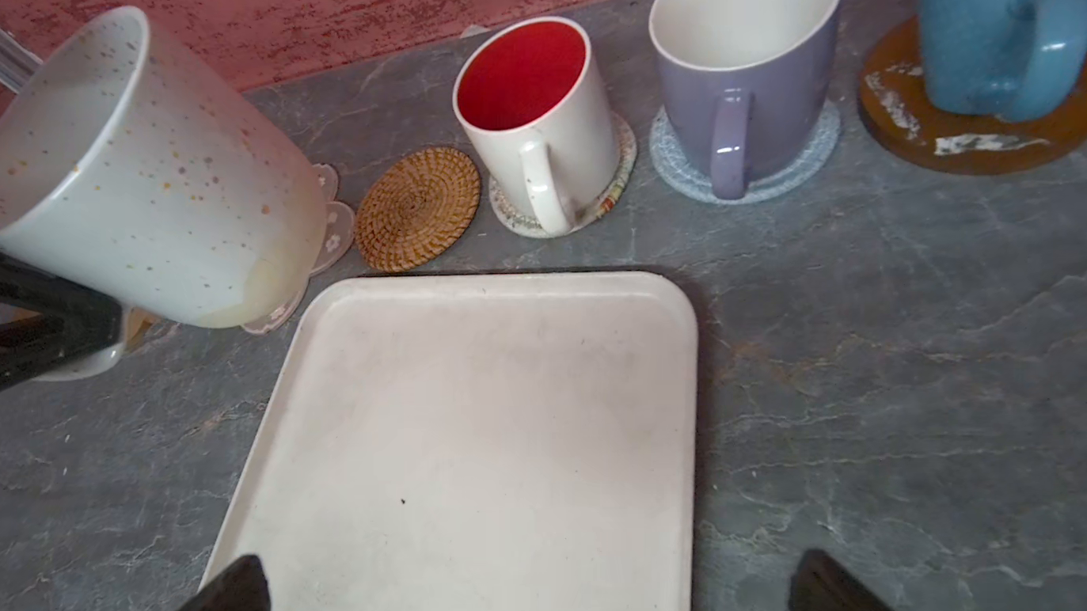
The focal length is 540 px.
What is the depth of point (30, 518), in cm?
40.9
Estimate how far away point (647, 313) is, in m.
0.298
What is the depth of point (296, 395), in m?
0.364
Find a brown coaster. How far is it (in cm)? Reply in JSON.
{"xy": [939, 141], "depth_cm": 27.4}
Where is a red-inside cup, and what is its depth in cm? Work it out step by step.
Location: (522, 71)
Edges: (461, 114), (582, 36)
Apparent span = √((582 − 461)² + (114 − 36)²) = 144 px
Physical span ≈ 8.1 cm
Distance = focal length × physical span / apparent span = 540 × 8.1 / 144 = 30.4 cm
